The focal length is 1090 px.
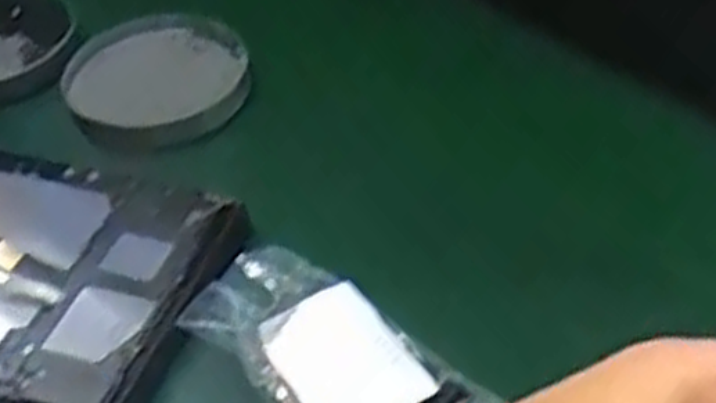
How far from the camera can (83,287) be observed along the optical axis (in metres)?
0.53

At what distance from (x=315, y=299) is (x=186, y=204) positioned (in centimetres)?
11.4

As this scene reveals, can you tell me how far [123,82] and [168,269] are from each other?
0.19m

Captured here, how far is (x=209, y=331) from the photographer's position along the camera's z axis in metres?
0.48

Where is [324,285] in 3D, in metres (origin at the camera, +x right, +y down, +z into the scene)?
(-0.015, 0.038, 0.494)

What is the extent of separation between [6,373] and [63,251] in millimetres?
87

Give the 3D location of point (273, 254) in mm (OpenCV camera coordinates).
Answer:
(-39, 24, 499)

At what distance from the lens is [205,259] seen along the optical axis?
1.795 ft

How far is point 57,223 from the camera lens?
573mm

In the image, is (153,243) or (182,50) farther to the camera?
(182,50)

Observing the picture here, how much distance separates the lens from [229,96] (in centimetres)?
65.4

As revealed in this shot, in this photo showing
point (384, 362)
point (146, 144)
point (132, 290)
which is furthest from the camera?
point (146, 144)

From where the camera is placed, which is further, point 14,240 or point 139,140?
point 139,140

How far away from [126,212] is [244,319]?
0.12 m

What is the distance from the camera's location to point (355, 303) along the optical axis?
483mm

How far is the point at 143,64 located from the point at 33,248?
171 mm

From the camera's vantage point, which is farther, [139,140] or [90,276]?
[139,140]

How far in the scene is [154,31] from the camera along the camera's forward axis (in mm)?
712

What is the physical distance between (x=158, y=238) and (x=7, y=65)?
246 millimetres

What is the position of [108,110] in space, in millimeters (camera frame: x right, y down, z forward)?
(-154, -56, 663)

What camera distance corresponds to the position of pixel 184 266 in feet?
1.76

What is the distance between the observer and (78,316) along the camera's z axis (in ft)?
1.69

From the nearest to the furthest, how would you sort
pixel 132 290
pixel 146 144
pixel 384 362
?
pixel 384 362 → pixel 132 290 → pixel 146 144
